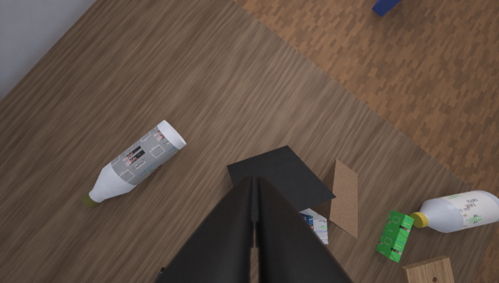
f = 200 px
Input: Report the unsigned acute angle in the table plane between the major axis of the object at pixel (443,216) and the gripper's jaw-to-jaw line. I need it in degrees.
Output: 8°
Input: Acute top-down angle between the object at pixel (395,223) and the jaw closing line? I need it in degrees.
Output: 64°
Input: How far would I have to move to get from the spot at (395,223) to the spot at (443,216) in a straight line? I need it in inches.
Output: 3.5 inches
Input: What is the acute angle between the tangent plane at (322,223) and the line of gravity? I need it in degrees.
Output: 90°
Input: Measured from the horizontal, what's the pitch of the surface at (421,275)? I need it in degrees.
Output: 0°
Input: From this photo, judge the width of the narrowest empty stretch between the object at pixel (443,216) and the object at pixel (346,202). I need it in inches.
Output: 5.3 inches
